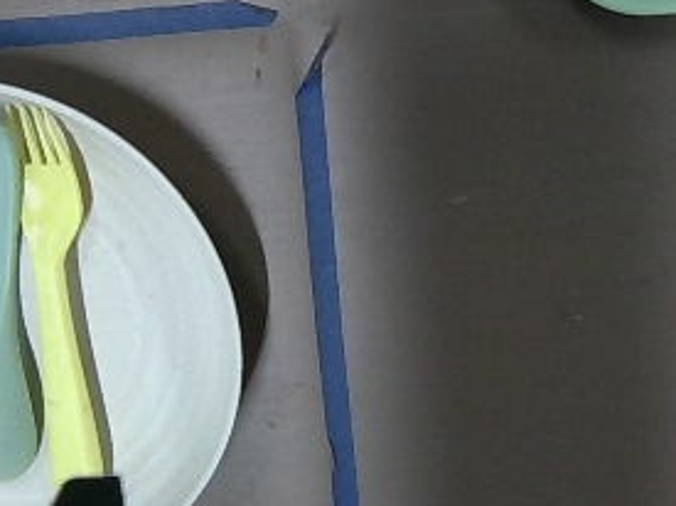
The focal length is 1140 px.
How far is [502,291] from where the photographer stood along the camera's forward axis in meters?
0.42

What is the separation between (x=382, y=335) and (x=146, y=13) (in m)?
0.15

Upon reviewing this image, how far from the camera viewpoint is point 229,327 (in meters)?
0.42

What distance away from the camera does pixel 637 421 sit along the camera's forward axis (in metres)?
0.44

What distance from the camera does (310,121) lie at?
0.41 meters

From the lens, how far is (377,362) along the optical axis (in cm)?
43.8

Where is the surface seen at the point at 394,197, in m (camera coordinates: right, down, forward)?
(0.021, -0.020, 0.416)

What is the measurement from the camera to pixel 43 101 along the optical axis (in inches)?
15.14

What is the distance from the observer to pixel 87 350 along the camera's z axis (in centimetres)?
43.7

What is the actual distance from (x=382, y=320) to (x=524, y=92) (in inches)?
3.99

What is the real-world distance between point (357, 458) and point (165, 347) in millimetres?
86

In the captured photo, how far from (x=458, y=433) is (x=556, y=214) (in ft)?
0.31

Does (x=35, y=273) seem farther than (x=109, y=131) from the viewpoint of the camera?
Yes

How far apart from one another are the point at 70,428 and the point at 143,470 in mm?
33

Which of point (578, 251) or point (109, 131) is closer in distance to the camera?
point (109, 131)

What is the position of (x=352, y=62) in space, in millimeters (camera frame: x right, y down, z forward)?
(5, -68, 400)

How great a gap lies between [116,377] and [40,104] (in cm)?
11.4

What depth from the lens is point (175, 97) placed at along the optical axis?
0.41m

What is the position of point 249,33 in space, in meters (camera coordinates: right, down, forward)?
(-0.031, -0.078, 0.399)

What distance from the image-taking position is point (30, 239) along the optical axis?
16.48 inches
